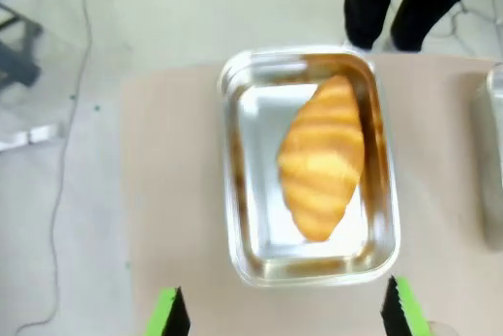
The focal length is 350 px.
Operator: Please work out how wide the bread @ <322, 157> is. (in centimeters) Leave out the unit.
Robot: 7.0
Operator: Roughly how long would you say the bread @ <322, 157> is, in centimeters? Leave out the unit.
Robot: 13.5
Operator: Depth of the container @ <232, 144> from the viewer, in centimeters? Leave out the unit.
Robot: 27.4
